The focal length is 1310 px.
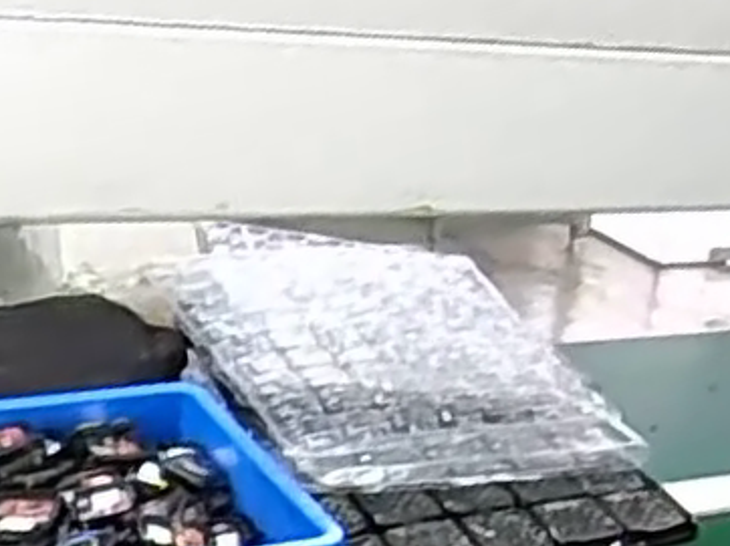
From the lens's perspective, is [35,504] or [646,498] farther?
[646,498]

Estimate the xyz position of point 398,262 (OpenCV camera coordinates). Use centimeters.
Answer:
(2.9, -0.8, 112.7)

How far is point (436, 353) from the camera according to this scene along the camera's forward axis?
0.95 metres

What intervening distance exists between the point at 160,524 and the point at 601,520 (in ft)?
0.99

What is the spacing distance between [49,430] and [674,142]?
0.73 m

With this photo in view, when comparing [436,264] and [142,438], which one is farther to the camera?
[436,264]

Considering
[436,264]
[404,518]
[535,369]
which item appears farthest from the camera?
[436,264]

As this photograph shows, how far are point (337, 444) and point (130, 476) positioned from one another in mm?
134

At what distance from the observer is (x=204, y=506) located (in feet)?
2.67

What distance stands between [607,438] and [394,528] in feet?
0.67

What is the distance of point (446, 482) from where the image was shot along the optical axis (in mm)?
891

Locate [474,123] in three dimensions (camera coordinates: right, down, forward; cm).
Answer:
(12.4, -16.7, 149.2)

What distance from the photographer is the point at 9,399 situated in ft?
2.85

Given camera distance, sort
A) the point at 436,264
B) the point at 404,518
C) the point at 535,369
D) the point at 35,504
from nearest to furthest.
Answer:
the point at 35,504
the point at 404,518
the point at 535,369
the point at 436,264

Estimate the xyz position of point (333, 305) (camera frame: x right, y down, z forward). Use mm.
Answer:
(-23, 25, 996)

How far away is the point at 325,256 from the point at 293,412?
0.994 feet

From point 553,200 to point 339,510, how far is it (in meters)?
0.72

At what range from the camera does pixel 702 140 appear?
4.171 ft

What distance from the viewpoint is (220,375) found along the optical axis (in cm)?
92.7

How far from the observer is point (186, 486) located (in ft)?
2.71

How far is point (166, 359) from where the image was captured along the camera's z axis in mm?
998

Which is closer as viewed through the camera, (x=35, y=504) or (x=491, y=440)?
(x=35, y=504)

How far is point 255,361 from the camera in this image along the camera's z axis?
0.89m
